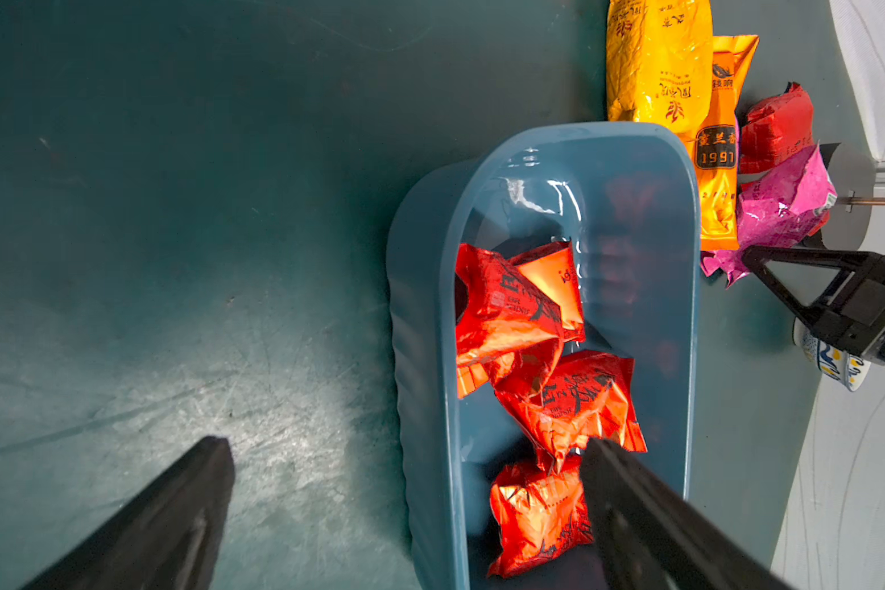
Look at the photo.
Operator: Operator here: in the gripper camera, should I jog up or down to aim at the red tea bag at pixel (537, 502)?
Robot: Down.
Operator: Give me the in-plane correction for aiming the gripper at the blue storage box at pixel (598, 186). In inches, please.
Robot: Right: 4.3 inches, up: 0.7 inches.
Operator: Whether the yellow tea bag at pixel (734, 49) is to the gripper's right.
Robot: Yes.
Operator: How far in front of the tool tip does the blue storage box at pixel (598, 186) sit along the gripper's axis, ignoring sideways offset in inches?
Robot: 5.8 inches.
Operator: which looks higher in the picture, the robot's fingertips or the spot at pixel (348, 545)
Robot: The robot's fingertips.
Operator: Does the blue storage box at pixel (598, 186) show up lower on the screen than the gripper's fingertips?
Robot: No.
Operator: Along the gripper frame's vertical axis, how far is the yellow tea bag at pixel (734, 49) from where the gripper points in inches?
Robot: Up: 3.3 inches.
